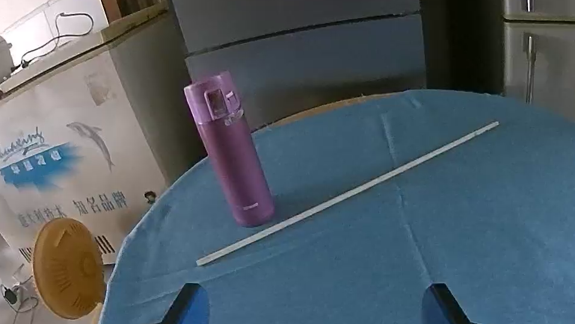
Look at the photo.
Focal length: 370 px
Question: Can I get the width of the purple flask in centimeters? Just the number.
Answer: 6.1

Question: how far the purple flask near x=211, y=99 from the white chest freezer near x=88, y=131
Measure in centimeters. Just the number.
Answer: 82.7

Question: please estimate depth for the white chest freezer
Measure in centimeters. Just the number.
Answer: 99.1

